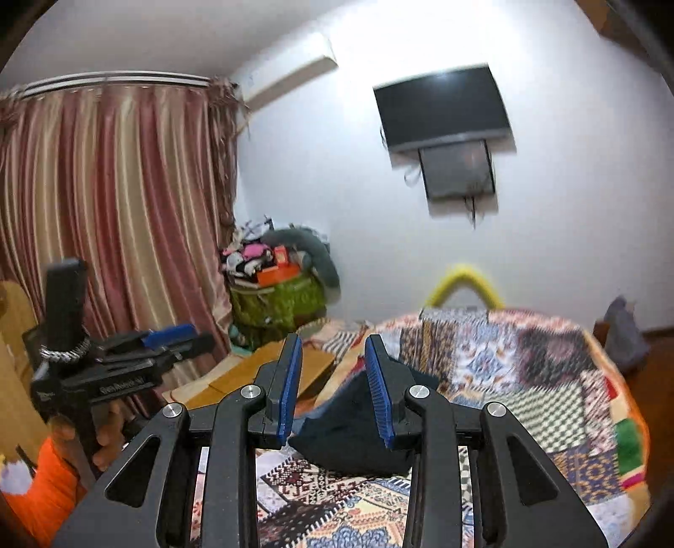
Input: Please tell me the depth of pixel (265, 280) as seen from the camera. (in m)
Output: About 1.608m
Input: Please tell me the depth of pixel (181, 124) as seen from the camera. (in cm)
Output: About 147.2cm
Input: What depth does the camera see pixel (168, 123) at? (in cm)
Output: About 137.9cm
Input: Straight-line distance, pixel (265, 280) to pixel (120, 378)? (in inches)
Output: About 59.1in
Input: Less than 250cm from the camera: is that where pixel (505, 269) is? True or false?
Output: True
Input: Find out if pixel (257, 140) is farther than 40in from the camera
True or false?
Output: True
